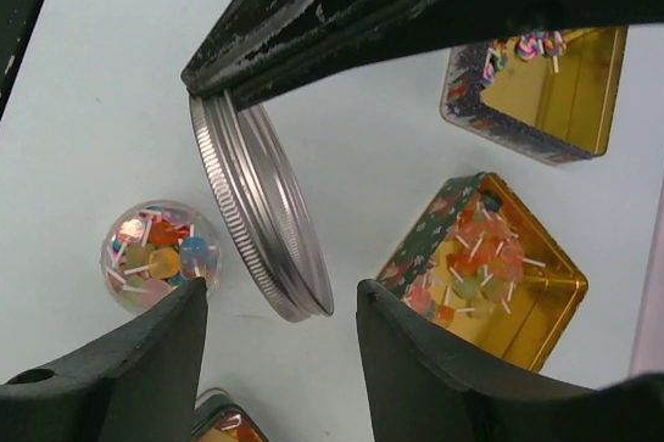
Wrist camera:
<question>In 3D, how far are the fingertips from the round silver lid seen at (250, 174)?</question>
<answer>Around 47 mm, I'd say.</answer>
